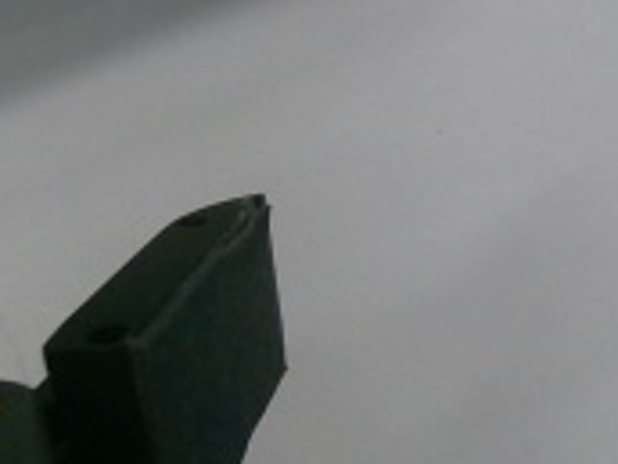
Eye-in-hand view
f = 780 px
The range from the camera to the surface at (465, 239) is 18.4 cm.
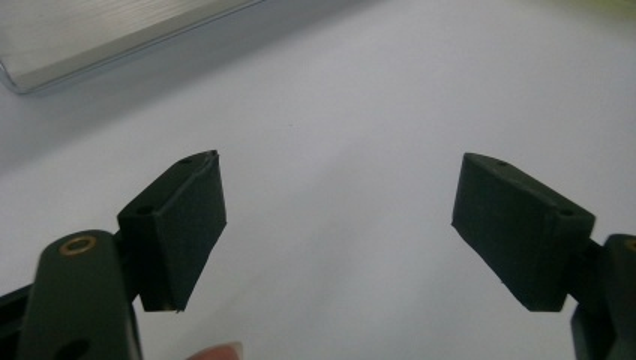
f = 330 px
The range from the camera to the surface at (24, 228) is 15.6 cm.
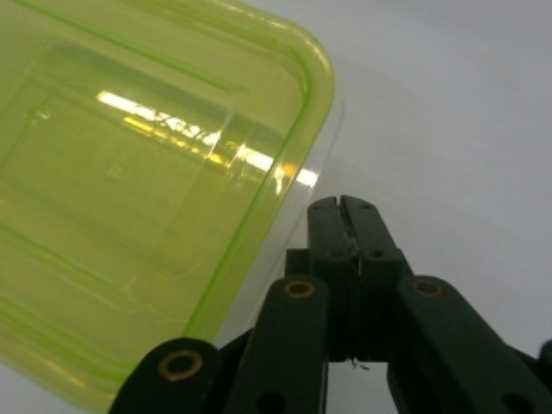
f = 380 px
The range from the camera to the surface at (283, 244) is 14.6 cm.
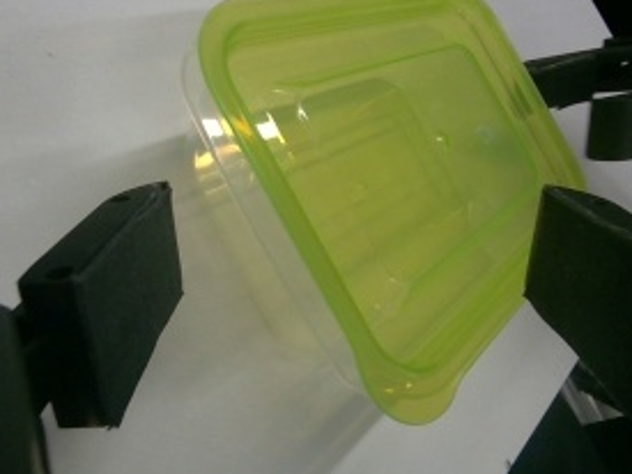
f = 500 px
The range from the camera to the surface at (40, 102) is 13.8 cm.
